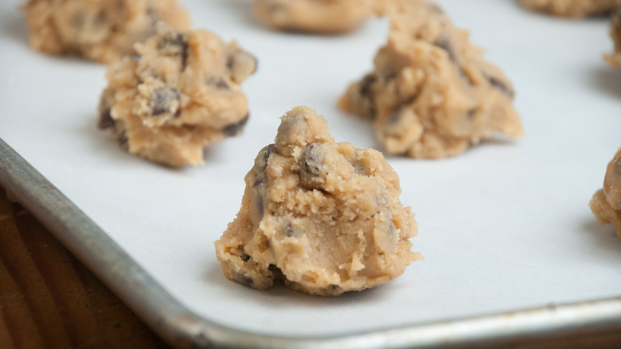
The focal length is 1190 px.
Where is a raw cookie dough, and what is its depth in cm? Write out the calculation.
Pixel: (318, 215)
Opposite edges: (237, 213), (412, 218)
Apparent size = sqrt((412 - 237)^2 + (218 - 213)^2) = 175 px
True size ≈ 3.8 cm
Distance = focal length * true size / apparent size = 1190 * 3.8 / 175 = 25.8 cm
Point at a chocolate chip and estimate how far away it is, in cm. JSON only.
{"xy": [311, 167], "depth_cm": 26.1}
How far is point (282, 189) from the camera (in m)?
0.259
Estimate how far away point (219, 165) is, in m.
0.337
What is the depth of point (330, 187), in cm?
26.0
